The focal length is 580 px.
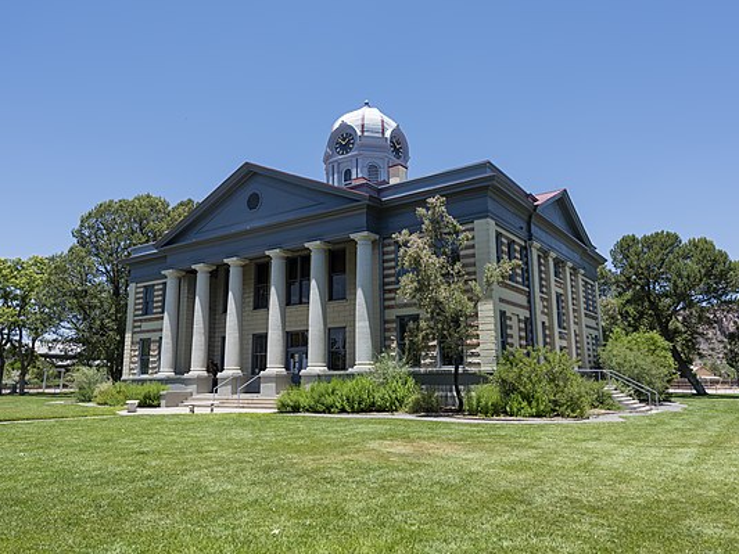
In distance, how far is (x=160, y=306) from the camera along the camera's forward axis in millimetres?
37517

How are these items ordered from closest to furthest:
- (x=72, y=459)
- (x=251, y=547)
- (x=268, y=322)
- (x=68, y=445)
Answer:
(x=251, y=547), (x=72, y=459), (x=68, y=445), (x=268, y=322)

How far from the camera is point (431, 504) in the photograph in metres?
6.65

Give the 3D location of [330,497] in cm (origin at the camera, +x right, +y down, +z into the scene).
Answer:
(-47, 267, 699)

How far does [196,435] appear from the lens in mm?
13529

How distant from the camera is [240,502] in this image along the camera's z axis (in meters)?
6.79

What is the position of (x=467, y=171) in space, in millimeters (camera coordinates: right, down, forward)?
(4157, -4481, 24432)

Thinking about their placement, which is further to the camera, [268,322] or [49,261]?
[49,261]

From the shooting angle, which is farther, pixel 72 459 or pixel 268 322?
pixel 268 322

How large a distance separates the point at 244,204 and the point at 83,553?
27300mm

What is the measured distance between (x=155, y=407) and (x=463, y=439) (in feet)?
65.3

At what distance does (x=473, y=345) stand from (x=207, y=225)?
57.3ft

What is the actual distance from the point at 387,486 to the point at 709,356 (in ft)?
175

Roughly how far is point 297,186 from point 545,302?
13.8 meters

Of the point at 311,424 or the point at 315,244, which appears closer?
the point at 311,424

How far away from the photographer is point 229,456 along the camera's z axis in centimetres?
1021

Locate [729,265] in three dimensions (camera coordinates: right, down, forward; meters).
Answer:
(26.77, -0.88, 42.94)

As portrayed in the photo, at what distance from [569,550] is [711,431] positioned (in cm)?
1237

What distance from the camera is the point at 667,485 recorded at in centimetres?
780

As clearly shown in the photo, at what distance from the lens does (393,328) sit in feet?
84.0

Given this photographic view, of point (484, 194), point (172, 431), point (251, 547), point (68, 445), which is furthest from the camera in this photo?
point (484, 194)

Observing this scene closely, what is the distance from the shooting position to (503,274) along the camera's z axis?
20.2 meters

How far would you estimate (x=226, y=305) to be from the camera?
3345 cm
